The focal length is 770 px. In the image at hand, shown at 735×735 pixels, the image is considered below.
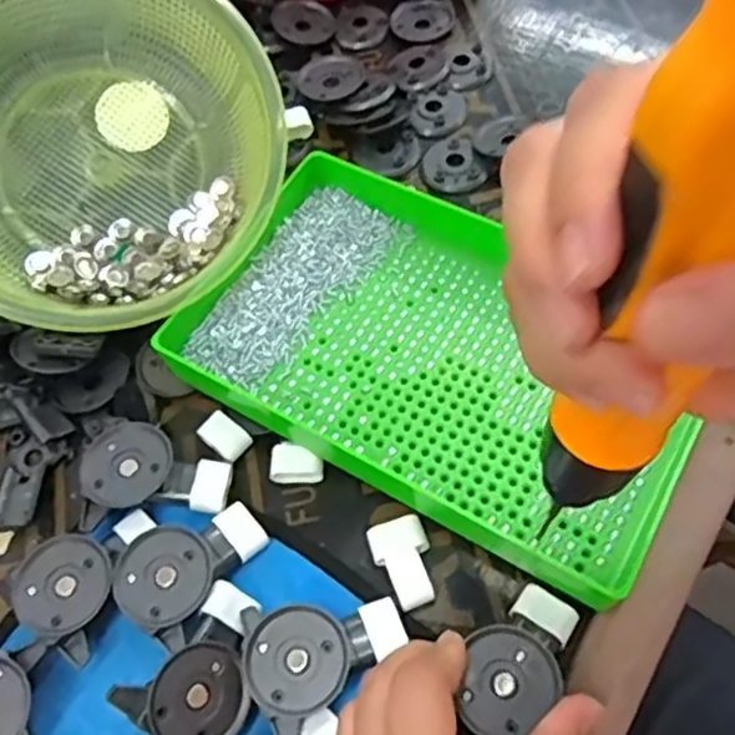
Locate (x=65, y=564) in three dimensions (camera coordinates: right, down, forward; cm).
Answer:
(-13.4, 8.8, 34.4)

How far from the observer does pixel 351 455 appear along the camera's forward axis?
0.370 meters

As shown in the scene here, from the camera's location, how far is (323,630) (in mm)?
318

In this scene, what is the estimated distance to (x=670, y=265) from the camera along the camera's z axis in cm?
15.2

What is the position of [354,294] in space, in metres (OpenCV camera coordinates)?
(-0.007, -0.039, 0.414)

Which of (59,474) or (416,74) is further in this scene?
(416,74)

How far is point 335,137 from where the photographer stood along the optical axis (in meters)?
0.491

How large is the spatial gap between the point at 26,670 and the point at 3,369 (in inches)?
6.13

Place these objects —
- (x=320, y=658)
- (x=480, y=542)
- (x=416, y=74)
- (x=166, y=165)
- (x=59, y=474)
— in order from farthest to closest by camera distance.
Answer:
(x=416, y=74), (x=166, y=165), (x=59, y=474), (x=480, y=542), (x=320, y=658)

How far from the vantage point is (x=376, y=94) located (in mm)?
490

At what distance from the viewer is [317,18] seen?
0.537 meters

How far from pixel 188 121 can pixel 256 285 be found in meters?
0.111

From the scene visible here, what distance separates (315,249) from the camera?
1.388 ft

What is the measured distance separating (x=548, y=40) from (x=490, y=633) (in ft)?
1.255

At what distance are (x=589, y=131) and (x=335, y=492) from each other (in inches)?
10.00

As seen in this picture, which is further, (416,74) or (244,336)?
(416,74)

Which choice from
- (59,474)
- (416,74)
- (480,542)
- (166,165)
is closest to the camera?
(480,542)

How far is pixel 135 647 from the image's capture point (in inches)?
13.78

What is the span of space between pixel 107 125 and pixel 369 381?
211mm

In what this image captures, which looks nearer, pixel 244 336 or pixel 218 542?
pixel 218 542

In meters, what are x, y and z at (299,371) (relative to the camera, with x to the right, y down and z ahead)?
(-0.035, 0.002, 0.394)

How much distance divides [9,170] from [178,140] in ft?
0.306

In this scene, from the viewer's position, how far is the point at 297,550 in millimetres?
360
